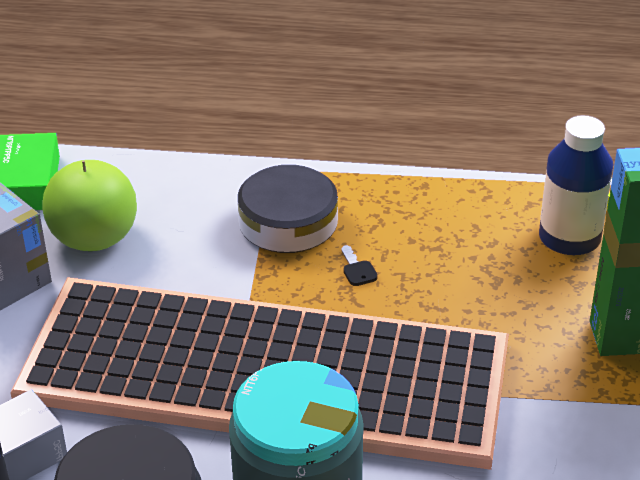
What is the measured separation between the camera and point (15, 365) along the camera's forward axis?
108.1cm

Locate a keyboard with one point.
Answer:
(231, 339)

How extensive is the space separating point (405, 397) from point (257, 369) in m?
0.113

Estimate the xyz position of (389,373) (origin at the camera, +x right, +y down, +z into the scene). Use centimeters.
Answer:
(5.2, 10.0, 105.1)

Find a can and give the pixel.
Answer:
(287,208)

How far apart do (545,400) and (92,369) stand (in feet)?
1.115

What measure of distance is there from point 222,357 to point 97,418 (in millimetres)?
103

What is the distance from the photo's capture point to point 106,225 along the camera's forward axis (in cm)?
114.2

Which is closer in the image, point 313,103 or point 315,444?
point 315,444

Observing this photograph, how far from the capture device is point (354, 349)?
1066 millimetres

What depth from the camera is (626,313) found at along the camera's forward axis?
3.455 ft

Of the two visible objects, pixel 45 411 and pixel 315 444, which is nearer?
pixel 315 444

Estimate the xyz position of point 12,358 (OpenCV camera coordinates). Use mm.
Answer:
(-238, 92, 1087)

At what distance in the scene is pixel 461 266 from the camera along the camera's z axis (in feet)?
3.816

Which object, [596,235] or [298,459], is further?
[596,235]

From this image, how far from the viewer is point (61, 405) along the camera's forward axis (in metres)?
1.040

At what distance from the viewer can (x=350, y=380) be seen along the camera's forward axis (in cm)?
104.1

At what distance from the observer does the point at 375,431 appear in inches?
39.64

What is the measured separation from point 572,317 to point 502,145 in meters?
1.515
